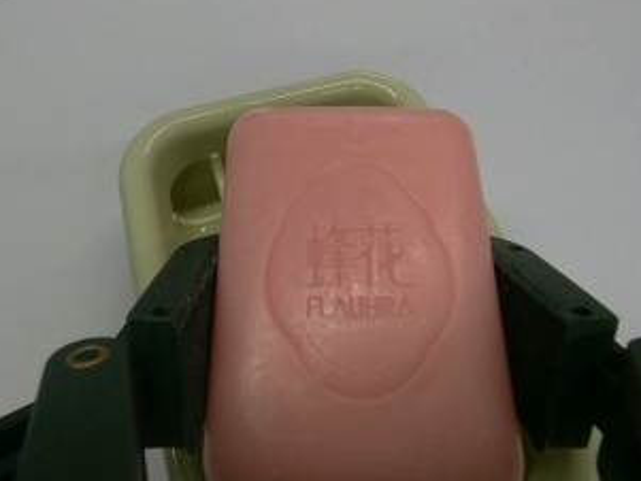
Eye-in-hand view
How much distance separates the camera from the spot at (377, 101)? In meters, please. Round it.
0.13 meters.
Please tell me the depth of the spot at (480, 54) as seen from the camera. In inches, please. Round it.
7 inches.
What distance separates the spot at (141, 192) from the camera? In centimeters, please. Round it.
11 centimeters.
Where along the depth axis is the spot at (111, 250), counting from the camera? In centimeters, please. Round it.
14 centimeters.
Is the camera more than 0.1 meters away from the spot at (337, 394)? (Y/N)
N.
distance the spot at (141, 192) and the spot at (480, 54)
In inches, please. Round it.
5 inches.
